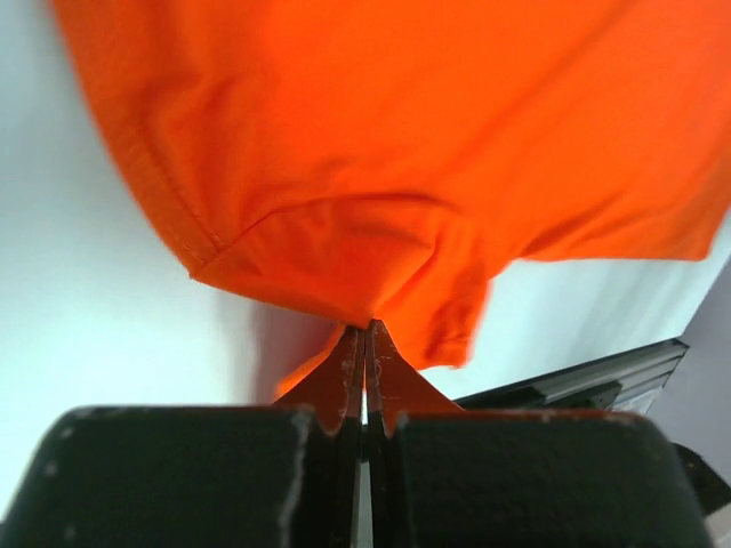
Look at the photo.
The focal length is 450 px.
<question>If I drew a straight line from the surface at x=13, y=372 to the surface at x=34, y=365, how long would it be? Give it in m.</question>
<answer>approximately 0.006 metres</answer>
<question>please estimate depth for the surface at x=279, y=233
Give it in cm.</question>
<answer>approximately 18.3 centimetres</answer>
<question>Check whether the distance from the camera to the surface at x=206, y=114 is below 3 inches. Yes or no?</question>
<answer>no</answer>
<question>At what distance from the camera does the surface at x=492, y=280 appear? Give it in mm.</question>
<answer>approximately 296 millimetres</answer>
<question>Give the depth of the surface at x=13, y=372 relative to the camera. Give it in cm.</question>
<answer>approximately 15.8 centimetres</answer>
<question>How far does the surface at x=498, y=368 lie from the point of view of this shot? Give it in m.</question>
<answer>approximately 0.366 metres</answer>
